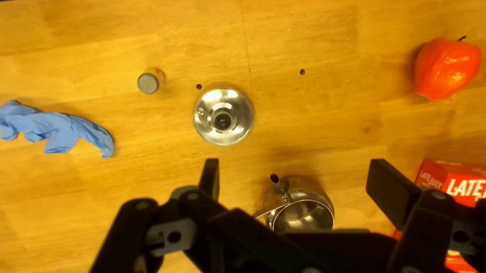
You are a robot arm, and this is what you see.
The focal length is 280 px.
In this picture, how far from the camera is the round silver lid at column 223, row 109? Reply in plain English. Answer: The camera's distance to the round silver lid at column 223, row 109 comes out to 41.9 cm.
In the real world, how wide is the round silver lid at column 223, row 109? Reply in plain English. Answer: A grasp on the round silver lid at column 223, row 109 requires a jaw opening of about 9.3 cm.
